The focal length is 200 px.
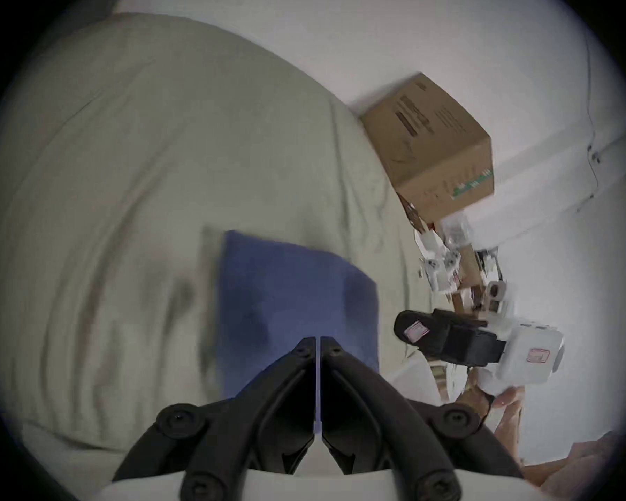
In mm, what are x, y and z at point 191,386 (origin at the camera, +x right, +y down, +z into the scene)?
(-99, 108, 115)

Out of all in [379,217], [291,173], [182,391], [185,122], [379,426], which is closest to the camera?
[379,426]

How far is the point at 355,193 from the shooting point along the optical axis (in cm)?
44.4

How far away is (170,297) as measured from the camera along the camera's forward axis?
5.24 inches

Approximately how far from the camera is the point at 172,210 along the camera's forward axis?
157mm

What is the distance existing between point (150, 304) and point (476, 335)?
0.942ft

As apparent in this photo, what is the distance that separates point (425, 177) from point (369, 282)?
25.60 inches

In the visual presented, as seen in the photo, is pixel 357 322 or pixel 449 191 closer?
pixel 357 322

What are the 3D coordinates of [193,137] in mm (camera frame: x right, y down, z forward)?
(-152, -145, 197)

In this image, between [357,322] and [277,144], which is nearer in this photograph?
[357,322]

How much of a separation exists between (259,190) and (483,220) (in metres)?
2.563

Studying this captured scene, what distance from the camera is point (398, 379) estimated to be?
0.306 m

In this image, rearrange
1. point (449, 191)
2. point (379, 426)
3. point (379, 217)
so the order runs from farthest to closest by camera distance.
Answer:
point (449, 191)
point (379, 217)
point (379, 426)

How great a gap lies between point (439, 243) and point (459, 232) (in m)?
0.595

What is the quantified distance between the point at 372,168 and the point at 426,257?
1.354 feet

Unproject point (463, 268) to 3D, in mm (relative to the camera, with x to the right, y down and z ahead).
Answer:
(1246, 137, 1328)

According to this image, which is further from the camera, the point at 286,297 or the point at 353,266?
the point at 353,266

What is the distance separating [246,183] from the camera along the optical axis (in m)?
0.232

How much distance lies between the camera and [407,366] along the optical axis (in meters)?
0.340

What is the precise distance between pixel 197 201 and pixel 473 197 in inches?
48.87

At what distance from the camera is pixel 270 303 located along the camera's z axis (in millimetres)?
195

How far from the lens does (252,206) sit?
0.743ft

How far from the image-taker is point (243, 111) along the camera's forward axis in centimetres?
28.2
